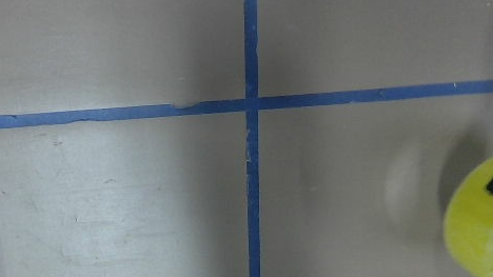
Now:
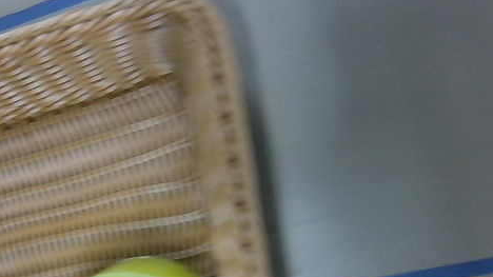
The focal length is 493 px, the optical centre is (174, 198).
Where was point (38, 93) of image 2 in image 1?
out of view
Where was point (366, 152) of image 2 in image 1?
[36, 3]
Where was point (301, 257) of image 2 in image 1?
out of view
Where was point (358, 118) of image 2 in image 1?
out of view
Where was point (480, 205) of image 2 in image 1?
[121, 64]
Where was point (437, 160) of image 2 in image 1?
[92, 21]
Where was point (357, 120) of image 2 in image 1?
out of view
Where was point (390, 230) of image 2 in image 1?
[51, 74]
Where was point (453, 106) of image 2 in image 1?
out of view
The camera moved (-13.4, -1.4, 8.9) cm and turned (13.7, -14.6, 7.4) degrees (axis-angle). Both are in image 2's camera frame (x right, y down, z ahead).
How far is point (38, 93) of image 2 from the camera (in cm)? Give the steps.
Same point in image 1: out of view, so can't triangulate
Estimated depth ≈ 32.5 cm
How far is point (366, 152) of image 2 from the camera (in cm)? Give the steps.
Same point in image 1: (36, 3)
Lens distortion: small
Corrected for the turn = (36, 3) rotated by (-13.7, 14.6, -7.4) degrees = (155, 144)
Shift in x = 155 − 366 = -211 px
Pixels from centre = 155 − 174 = -19 px
Depth = (focal length × move right − pixels from centre × move ahead) ÷ shift = (493 × (-13.4) − (-19) × 8.9) ÷ (-211) = (-6606.2 − (-169.1)) ÷ (-211) = -6437.1 ÷ (-211) = 30.5 cm
